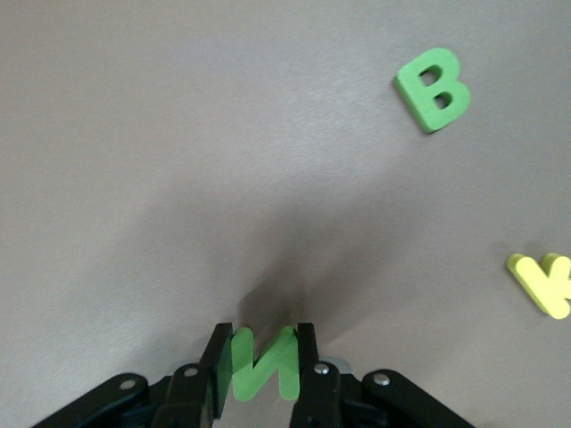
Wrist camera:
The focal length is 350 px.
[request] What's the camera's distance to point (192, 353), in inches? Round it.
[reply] Approx. 7in
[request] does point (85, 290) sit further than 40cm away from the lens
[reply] No
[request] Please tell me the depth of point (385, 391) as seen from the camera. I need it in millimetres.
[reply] Approx. 103mm
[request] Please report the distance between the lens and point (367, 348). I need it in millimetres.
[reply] Approx. 164mm
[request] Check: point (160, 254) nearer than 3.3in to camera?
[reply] No
